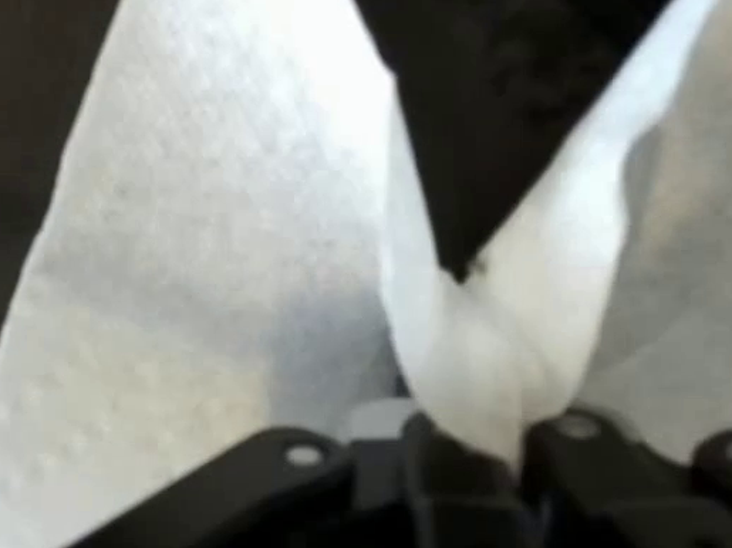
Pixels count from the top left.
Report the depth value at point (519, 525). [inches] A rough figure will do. 4
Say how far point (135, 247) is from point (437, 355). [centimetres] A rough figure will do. 5
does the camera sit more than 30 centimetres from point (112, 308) no
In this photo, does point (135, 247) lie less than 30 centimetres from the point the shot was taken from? yes
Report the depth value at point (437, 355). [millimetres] 153
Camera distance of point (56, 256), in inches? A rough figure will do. 6
